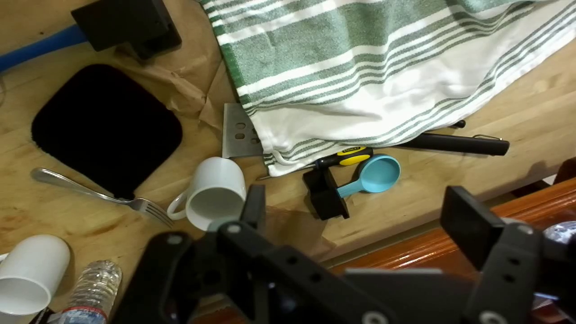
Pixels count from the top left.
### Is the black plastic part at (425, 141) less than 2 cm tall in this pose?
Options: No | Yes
No

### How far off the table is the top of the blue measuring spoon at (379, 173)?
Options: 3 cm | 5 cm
3 cm

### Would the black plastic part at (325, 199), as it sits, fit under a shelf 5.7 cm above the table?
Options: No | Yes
Yes

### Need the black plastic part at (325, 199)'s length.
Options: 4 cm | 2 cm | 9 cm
9 cm

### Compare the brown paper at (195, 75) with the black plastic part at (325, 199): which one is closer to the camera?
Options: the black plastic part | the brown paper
the brown paper

